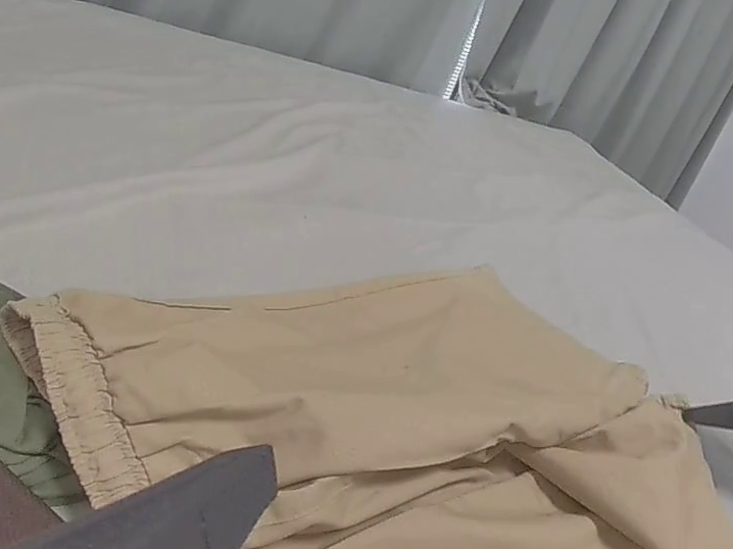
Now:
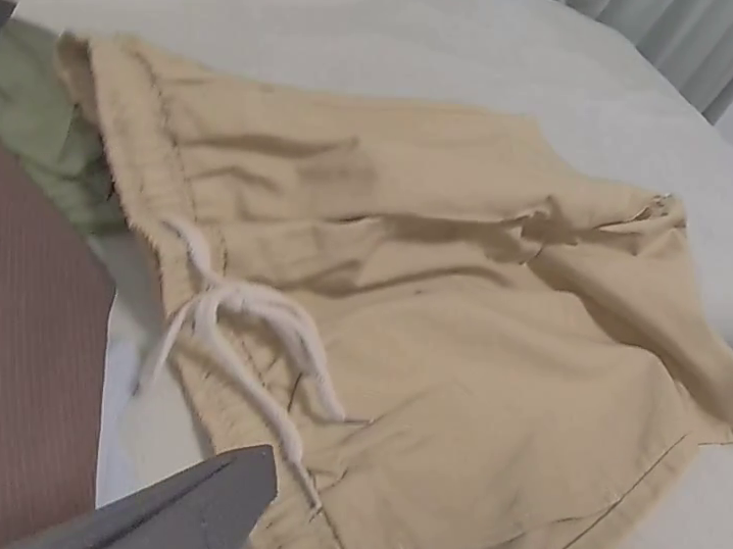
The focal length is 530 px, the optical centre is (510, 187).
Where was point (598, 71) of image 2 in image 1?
[556, 186]
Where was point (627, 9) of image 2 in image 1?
[578, 108]
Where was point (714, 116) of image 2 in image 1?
[678, 200]
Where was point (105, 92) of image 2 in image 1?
[52, 373]
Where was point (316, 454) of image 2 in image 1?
out of view
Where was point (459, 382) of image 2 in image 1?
out of view
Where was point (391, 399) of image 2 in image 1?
out of view
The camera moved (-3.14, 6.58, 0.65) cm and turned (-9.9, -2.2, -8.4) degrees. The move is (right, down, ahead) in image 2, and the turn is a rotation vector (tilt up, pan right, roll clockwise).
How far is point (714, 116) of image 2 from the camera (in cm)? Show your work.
Same point in image 1: (678, 200)
Lens distortion: too large to triangulate
Estimated depth ≈ 227.1 cm
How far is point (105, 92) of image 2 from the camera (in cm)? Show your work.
Same point in image 1: (52, 373)
Lens distortion: too large to triangulate
Estimated depth ≈ 20.1 cm
